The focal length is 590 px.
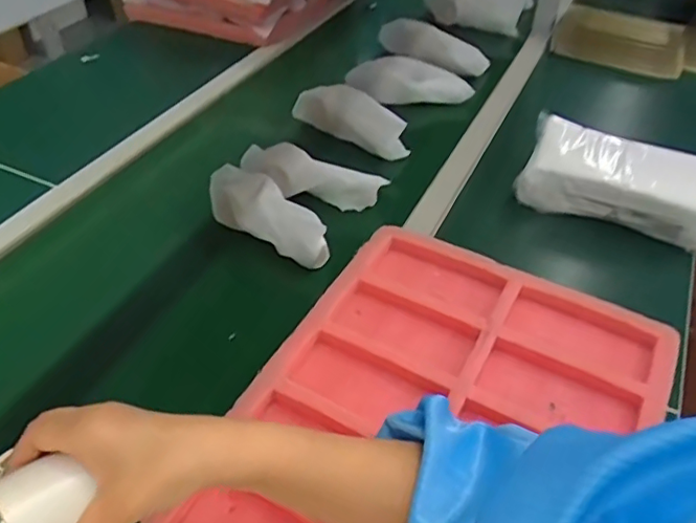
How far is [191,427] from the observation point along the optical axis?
0.355m

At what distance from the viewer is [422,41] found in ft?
3.562

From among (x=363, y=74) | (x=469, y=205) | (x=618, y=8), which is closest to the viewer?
(x=469, y=205)

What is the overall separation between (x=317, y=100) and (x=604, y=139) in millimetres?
419

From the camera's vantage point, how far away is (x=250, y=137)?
4.777 ft

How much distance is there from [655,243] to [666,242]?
0.012m

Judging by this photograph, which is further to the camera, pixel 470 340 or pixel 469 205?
pixel 469 205

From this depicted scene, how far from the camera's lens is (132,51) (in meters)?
1.216

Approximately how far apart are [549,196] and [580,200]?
37 millimetres

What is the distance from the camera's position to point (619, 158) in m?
0.722

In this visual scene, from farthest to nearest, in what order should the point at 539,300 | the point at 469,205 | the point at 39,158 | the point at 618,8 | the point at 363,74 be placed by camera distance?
the point at 39,158 > the point at 618,8 > the point at 363,74 > the point at 469,205 > the point at 539,300

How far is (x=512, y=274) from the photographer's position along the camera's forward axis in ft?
2.104

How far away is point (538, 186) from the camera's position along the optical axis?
75.8 cm

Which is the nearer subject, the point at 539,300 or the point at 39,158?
the point at 539,300

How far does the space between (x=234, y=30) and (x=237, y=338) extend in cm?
75.7

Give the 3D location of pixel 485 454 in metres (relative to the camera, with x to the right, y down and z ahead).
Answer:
(0.093, 0.131, 0.401)

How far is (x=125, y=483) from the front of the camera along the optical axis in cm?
33.1

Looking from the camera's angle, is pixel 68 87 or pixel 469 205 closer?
pixel 469 205

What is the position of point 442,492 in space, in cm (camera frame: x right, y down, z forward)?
(6.0, 14.7, 37.4)

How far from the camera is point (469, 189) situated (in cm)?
83.7

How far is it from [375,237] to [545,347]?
22.0cm

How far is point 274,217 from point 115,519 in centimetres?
41.2

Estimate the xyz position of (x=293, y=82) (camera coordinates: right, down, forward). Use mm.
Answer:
(-123, -405, 1340)
